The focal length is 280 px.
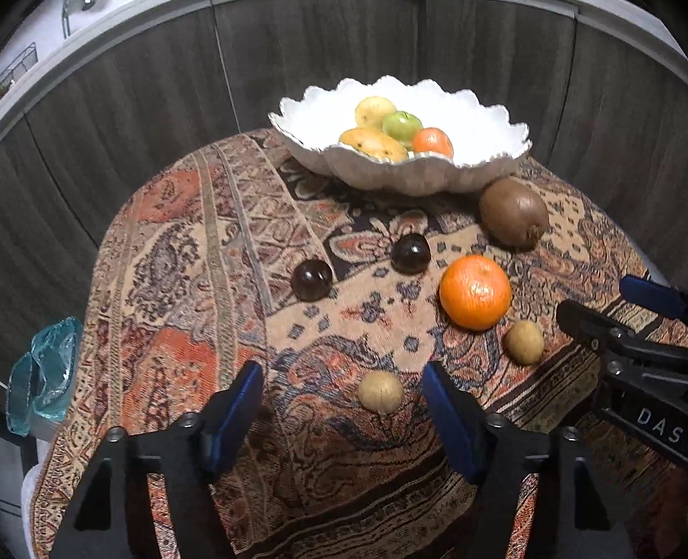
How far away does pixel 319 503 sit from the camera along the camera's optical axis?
0.329ft

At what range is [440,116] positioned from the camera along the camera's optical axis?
33.2cm

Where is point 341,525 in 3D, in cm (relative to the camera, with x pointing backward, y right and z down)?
(-9.3, -0.1, 11.5)

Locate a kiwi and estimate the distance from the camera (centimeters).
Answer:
(513, 217), 17.8 centimeters

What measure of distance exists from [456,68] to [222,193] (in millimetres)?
540

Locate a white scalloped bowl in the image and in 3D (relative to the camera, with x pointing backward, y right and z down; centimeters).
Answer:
(481, 170), at (-18.7, 10.6, -8.6)

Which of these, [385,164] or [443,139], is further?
[443,139]

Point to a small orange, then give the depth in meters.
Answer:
(433, 142), 0.242 meters

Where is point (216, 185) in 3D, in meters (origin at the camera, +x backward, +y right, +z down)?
(-0.289, -0.149, -0.111)

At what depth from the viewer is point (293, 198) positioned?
0.259 m

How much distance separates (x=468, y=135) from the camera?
30.5 cm

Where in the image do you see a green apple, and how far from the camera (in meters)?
(402, 125), 0.273 meters

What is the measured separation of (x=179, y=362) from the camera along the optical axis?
152 millimetres

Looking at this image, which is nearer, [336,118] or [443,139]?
[443,139]

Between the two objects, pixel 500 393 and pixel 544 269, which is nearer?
pixel 500 393

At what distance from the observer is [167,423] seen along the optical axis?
0.126 metres

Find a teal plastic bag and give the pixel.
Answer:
(46, 374)

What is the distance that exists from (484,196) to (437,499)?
215 millimetres

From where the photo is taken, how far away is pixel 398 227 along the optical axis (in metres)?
0.223

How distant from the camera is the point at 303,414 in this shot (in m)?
0.131

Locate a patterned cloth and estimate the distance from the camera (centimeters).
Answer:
(187,266), 20.3 centimeters

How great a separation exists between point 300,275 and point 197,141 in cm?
46.0

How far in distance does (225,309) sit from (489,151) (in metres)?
0.325
